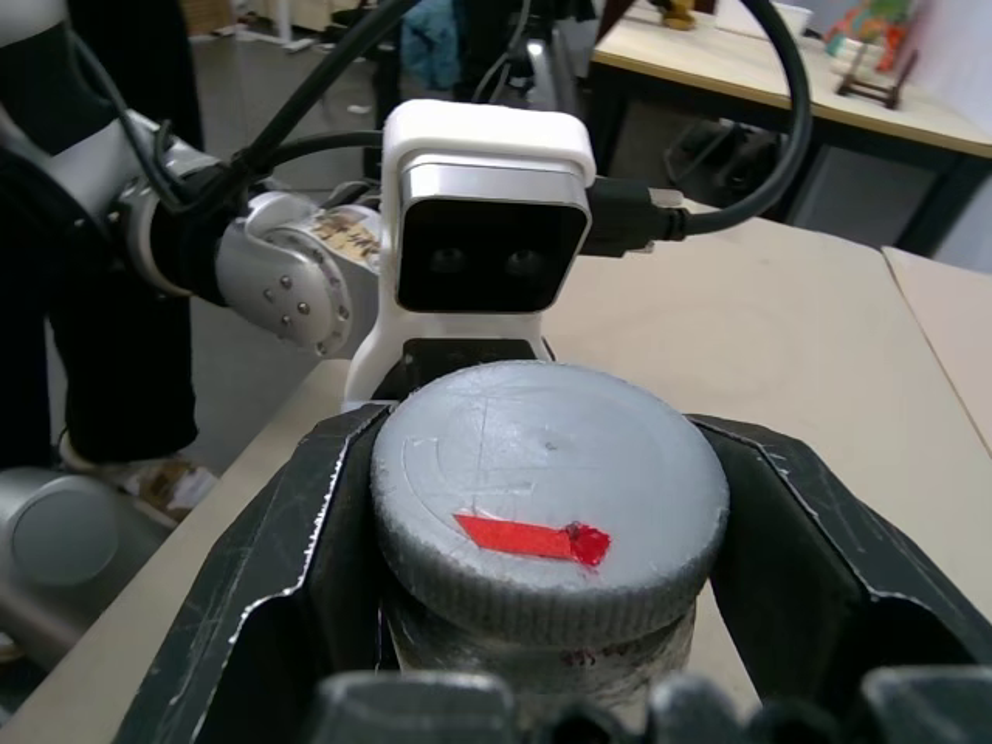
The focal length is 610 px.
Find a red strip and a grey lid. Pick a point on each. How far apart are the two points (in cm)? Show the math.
Red strip: pixel (580, 543), depth ~ 7.0 cm
Grey lid: pixel (535, 442), depth ~ 8.3 cm
Offset in the image plane ~ 1.1 cm
Depth offset = 8.3 - 7.0 = 1.3 cm
Total distance = sqrt(offset in the image plane**2 + depth offset**2) = sqrt(1.1**2 + 1.3**2) = 1.7 cm
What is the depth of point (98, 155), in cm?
25.8
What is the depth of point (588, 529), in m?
0.072
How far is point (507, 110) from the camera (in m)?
0.137
